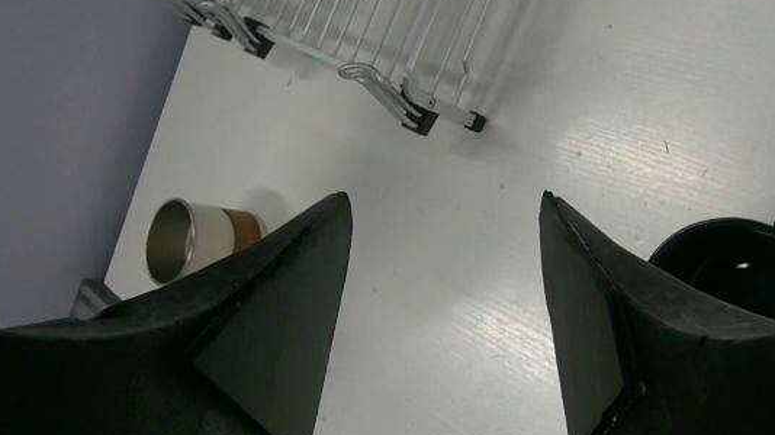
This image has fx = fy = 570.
Sliding the tan cup straight sideways out of the frame, which way is the longer trip, left or right?
1) left
2) right
Answer: 2
Does dragging the tan cup leftward take it away from the middle of the image?
1) no
2) yes
Answer: 2
